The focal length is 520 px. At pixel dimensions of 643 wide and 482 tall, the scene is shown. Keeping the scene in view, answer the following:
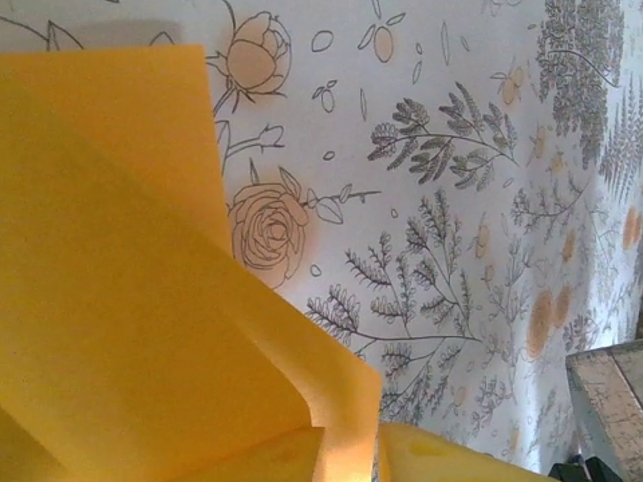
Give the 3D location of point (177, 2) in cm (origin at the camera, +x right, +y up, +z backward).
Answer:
(-2.6, 4.4, -9.8)

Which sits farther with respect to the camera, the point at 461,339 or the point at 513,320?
the point at 513,320

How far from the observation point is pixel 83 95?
0.08 meters

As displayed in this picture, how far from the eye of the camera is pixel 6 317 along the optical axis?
0.07m

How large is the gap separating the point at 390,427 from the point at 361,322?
71mm

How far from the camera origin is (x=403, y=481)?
0.07 metres

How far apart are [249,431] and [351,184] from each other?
0.260 feet

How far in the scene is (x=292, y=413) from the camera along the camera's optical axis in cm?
8.6

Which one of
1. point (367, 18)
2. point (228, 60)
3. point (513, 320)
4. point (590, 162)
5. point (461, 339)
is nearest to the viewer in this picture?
point (228, 60)

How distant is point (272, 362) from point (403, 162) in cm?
9.6

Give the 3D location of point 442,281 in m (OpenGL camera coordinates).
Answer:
(0.045, -0.015, -0.193)

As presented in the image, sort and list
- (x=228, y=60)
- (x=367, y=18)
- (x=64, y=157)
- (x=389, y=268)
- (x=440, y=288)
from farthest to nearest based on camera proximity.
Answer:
1. (x=440, y=288)
2. (x=389, y=268)
3. (x=367, y=18)
4. (x=228, y=60)
5. (x=64, y=157)

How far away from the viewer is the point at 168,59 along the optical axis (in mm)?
94

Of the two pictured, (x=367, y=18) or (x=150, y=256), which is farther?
(x=367, y=18)

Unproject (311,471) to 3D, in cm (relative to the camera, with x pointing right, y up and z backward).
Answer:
(-0.1, -3.2, -7.2)

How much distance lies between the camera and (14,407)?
6.9 centimetres

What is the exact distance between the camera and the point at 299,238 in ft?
0.43

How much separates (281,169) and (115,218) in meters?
0.06

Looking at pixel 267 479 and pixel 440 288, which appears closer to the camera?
pixel 267 479

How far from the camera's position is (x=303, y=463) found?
0.07 meters

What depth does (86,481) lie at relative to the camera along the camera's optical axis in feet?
0.25

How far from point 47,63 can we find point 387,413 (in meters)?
0.14

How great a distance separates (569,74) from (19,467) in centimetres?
28.3
